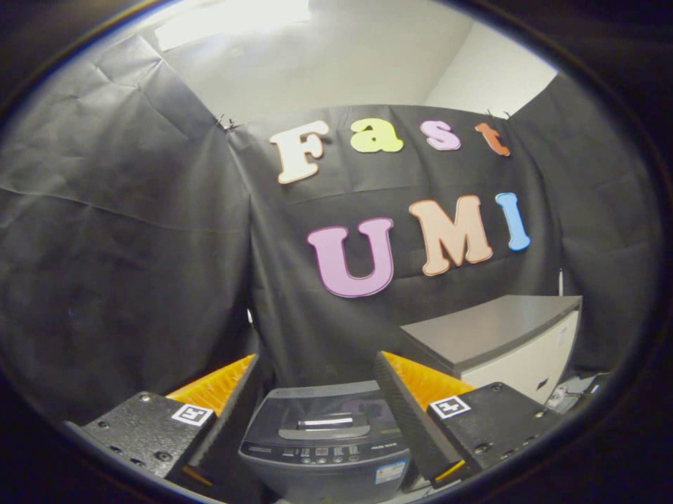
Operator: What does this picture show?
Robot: A fisheye view past two gripper fingers shows a grey top-loading washing machine in front of a black backdrop with colourful letters spelling "Fast UMI".
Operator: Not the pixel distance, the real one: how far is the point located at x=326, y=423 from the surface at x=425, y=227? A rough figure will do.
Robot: 762 millimeters
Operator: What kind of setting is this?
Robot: An indoor area enclosed by black sheeting
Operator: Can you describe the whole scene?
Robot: Two gripper fingers with orange parts and black-and-white square markers reach in from the bottom of a round, wide-angle view. Between them is a grey washing machine with a control panel, and to the right is a pale cabinet with a dark top. Behind them hangs black sheeting decorated with large coloured letters, with a pale wall and a bright light above.
